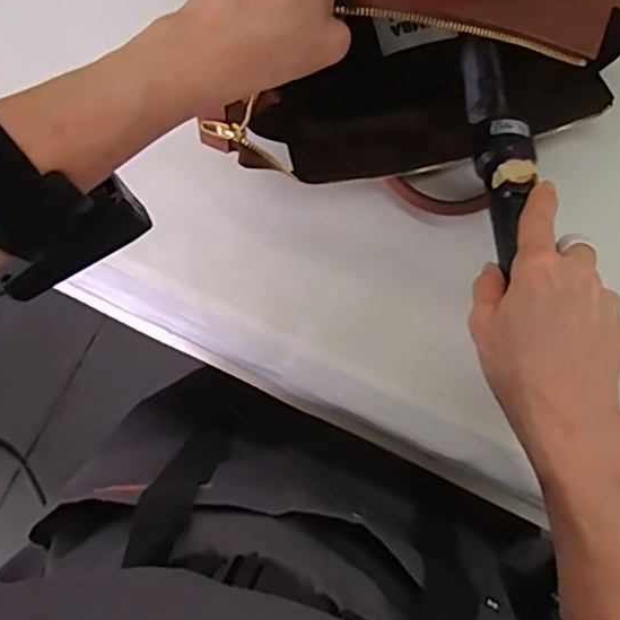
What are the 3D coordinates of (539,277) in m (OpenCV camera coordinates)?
(0.106, -0.015, 0.285)

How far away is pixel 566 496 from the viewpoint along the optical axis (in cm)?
25.9

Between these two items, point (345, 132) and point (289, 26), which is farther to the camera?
point (345, 132)

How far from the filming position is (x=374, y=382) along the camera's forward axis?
0.432 meters

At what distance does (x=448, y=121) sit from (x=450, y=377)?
18.6 cm

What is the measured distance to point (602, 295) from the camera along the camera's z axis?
0.949ft

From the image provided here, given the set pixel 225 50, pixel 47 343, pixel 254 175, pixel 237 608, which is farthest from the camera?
pixel 47 343

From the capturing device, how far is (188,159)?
427 mm

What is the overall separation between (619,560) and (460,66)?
0.344 meters

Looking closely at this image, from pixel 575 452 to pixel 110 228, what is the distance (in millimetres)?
235

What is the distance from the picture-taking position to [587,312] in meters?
0.281

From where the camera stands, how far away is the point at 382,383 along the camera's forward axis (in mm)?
430

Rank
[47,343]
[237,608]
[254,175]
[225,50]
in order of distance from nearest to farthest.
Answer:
[237,608]
[225,50]
[254,175]
[47,343]

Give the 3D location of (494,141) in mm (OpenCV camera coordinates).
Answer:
(111, -101, 366)

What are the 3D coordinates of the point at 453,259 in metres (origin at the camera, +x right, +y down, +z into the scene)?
(0.097, -0.035, 0.421)

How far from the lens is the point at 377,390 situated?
16.97 inches

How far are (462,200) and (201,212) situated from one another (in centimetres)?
17.9

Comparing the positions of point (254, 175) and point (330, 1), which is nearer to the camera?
point (330, 1)

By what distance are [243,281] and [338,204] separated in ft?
0.277

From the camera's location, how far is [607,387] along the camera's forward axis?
0.271 m

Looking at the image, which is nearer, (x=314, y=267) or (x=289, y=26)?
(x=289, y=26)

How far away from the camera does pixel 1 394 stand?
1234 mm

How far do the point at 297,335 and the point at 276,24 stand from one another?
0.223 metres
